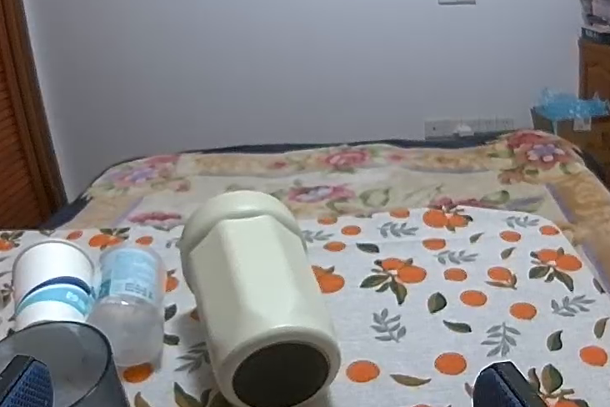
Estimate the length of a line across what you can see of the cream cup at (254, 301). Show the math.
True span ≈ 7.0 cm
Edges: (199, 318), (317, 284)
Span in the image = √((317 - 199)² + (318 - 284)²) = 123 px
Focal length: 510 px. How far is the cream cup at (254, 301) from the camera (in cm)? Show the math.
Depth = focal length · true span / span in the image = 510 · 7.0 / 123 = 29.0 cm
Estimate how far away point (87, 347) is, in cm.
20.4
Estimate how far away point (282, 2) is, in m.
2.09
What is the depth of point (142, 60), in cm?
227.5
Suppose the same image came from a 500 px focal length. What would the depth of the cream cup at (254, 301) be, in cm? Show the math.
Depth = focal length · true span / span in the image = 500 · 7.0 / 123 = 28.5 cm
